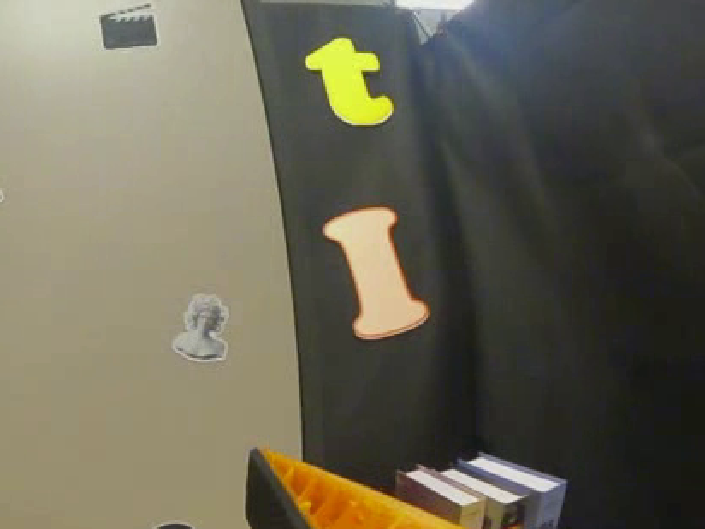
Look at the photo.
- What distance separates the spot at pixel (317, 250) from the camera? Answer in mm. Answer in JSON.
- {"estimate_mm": 1394}
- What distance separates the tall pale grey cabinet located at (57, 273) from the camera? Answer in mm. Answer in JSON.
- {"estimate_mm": 332}
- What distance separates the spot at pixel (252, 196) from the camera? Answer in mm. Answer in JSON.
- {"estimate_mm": 390}
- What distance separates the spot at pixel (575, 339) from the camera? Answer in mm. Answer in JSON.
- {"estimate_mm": 880}
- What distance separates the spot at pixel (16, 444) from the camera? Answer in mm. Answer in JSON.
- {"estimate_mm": 309}
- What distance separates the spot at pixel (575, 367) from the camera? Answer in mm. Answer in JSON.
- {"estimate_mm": 877}
